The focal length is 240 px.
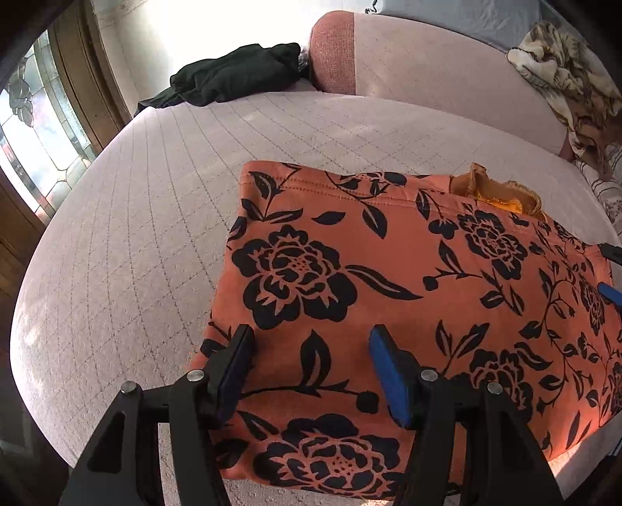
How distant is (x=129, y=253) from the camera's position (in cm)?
19.0

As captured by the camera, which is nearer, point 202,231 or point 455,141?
point 202,231

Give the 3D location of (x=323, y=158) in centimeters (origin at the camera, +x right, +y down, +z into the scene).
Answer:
(1.5, -12.3, 24.8)

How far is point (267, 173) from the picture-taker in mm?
166

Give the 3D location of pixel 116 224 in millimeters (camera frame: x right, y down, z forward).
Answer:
(-235, -54, 217)

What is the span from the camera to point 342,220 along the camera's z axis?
17.2cm

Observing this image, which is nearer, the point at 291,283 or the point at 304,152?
the point at 291,283

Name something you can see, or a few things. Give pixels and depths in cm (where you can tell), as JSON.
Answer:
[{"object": "black garment", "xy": [233, 80], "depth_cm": 32.7}, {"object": "pink armrest", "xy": [334, 51]}, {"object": "beige patterned cloth", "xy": [568, 86]}, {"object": "pale quilted sofa seat", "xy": [148, 241], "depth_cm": 19.6}, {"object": "stained-glass window", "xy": [43, 129]}]

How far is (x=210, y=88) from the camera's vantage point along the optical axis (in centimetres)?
33.4

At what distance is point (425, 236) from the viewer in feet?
0.534

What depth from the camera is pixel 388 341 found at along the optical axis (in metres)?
0.100

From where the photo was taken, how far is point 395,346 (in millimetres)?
97

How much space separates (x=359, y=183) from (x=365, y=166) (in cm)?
7.5

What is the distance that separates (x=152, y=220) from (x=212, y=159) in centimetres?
10.8

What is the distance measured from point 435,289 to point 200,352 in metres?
0.143

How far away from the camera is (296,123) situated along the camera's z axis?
11.84 inches

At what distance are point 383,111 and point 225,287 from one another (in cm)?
38.0
